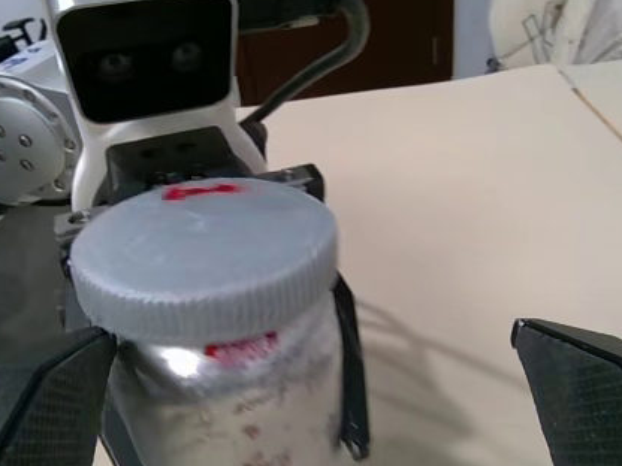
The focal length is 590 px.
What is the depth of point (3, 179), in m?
0.257
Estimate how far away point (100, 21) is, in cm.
12.5
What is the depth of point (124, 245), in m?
0.102
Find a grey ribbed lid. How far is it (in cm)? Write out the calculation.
Location: (213, 260)
Opposite edges: (74, 278), (335, 246)
Span in pixels = sqrt((335 - 74)^2 + (278 - 246)^2) = 263 px
Real span: about 4.3 cm
Depth = focal length * real span / span in pixels = 590 * 4.3 / 263 = 9.6 cm
